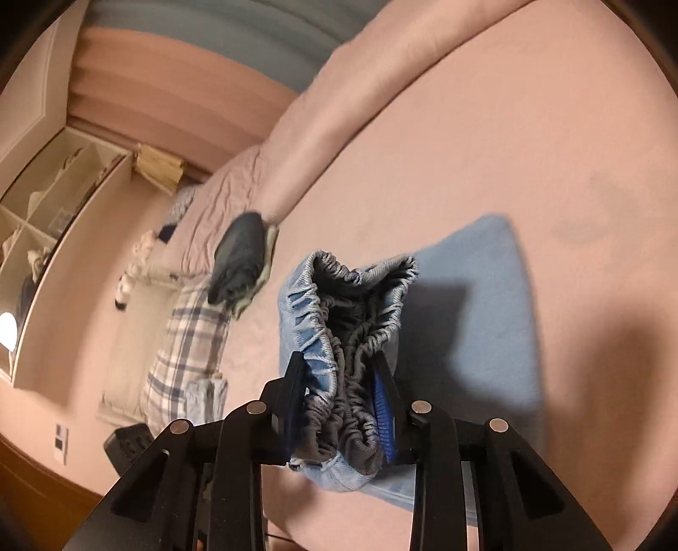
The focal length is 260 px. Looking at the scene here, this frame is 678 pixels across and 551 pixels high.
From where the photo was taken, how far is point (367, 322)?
128mm

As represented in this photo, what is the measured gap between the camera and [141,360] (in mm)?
848

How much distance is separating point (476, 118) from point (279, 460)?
275mm

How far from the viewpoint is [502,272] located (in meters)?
0.13

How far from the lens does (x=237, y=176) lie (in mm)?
854

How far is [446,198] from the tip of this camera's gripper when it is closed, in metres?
0.15

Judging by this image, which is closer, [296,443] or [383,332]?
[296,443]

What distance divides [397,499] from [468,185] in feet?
0.73

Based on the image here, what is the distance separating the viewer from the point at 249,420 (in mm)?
71

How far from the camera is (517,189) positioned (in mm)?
131

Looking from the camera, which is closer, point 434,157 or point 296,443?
point 296,443

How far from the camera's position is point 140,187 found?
3.716 ft

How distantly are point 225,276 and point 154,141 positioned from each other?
3.141 feet

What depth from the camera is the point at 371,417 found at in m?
0.10

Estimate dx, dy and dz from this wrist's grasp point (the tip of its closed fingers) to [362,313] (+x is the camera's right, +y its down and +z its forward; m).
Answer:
(0.011, -0.024, 0.002)

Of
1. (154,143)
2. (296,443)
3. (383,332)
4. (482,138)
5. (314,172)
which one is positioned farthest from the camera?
(154,143)

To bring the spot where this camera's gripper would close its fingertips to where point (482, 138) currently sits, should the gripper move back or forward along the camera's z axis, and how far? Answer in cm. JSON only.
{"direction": "forward", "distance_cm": 3.7}

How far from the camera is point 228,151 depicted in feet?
3.30

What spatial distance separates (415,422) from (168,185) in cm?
152.4

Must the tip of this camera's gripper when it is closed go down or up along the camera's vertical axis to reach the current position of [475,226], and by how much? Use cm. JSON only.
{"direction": "up", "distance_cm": 7.7}

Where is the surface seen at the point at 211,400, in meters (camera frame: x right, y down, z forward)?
(-0.315, 0.278, 0.547)

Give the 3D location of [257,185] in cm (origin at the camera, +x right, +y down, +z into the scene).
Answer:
(-27.4, -34.6, 80.1)

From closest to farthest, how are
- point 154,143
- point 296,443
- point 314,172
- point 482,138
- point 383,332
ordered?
point 296,443
point 383,332
point 482,138
point 314,172
point 154,143

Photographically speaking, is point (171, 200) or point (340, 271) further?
point (171, 200)

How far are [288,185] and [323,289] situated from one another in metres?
0.59

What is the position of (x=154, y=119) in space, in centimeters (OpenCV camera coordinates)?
(-88.1, -80.3, 80.8)

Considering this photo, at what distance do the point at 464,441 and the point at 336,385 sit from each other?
0.177ft
